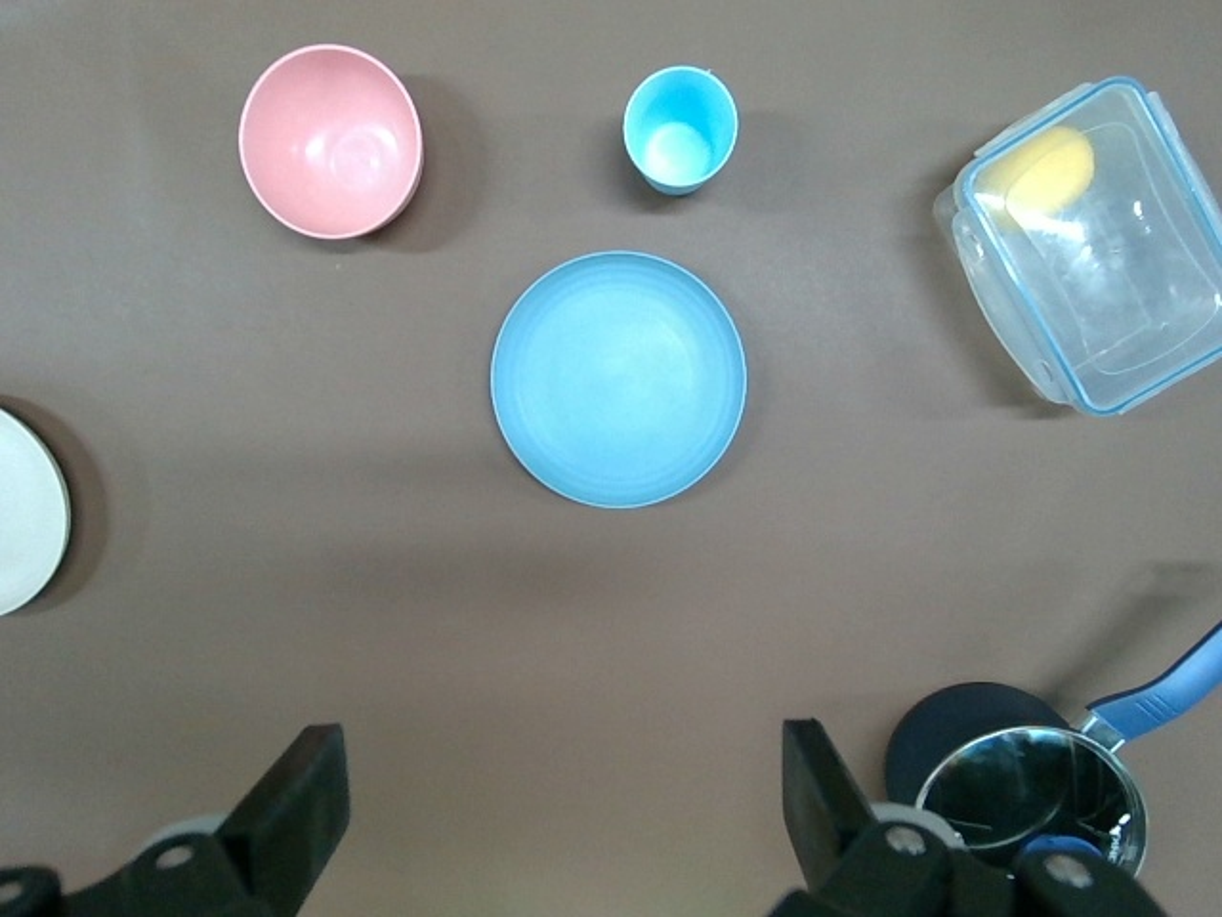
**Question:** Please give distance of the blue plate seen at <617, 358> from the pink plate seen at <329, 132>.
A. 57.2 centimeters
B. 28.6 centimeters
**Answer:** B

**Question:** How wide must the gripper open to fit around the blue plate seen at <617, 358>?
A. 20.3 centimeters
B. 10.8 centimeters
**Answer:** A

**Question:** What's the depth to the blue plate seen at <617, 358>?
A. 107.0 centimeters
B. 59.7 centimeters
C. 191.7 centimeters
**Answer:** B

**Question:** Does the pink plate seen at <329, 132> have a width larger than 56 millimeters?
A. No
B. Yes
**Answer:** B

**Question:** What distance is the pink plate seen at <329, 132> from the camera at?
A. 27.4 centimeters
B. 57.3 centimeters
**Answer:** B

